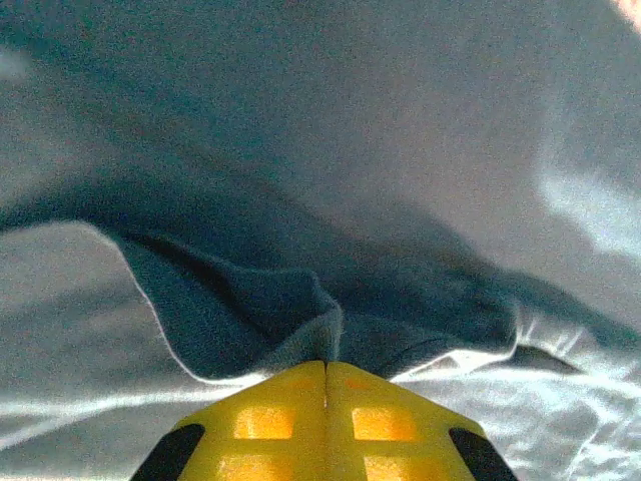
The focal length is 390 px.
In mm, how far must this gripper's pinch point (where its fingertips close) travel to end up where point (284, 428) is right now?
24

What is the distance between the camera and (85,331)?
0.120 metres

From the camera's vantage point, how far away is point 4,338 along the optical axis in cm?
11.3

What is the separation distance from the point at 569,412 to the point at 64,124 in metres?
0.280

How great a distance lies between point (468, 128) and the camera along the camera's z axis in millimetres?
136

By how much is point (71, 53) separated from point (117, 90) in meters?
0.012

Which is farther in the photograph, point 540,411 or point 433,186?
point 540,411

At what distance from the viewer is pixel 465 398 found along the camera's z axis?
19.3cm

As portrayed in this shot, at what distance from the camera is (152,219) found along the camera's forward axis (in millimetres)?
112

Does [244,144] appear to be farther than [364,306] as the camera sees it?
No

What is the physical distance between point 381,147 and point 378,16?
39 mm

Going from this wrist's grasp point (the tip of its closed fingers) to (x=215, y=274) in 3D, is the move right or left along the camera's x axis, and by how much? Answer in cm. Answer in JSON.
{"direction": "left", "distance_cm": 3.4}

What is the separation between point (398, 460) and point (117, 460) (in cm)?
13.8

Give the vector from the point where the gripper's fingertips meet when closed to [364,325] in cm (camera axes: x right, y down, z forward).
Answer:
(1.5, -0.3, 5.0)

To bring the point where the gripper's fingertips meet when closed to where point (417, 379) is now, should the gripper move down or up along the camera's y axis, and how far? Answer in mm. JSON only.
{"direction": "down", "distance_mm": 27}

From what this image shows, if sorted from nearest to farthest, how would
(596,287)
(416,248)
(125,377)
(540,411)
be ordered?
(125,377) < (416,248) < (596,287) < (540,411)

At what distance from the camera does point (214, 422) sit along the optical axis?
6.4 cm

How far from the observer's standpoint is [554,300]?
0.185 meters

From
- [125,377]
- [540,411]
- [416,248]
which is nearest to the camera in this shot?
[125,377]

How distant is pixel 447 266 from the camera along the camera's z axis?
15.7 centimetres

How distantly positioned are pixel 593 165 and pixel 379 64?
105 millimetres

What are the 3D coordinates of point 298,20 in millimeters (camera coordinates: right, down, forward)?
(-6, -61, 107)

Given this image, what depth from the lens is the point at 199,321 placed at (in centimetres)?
11.7

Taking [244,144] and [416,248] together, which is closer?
[244,144]

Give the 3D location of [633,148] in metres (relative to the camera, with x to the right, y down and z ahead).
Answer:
(0.130, -0.038, 0.160)

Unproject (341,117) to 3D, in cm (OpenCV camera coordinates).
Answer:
(0.6, -3.8, 12.2)

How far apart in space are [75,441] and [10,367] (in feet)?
0.139
